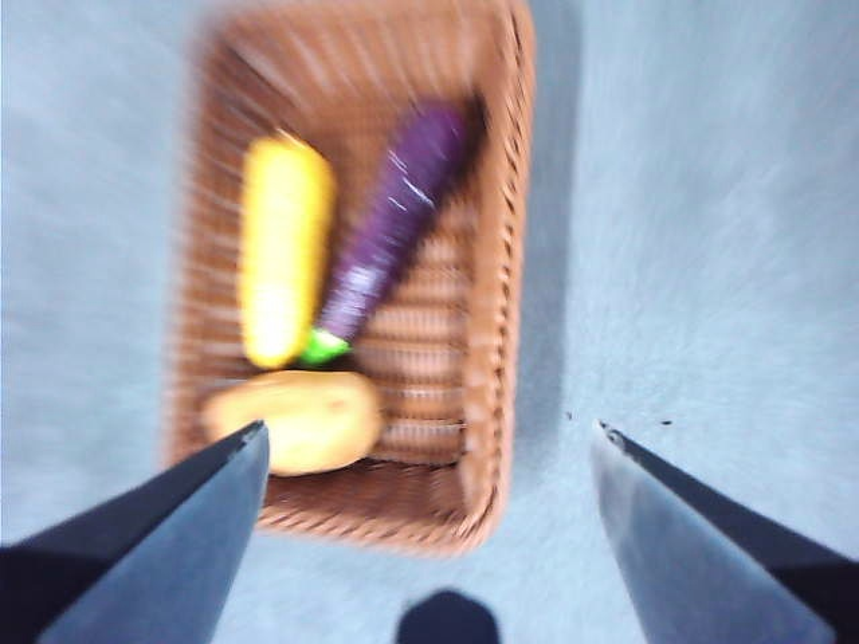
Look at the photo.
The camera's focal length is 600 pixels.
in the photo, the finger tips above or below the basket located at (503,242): Below.
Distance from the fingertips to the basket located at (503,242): 7 inches.
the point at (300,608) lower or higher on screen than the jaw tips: Lower.
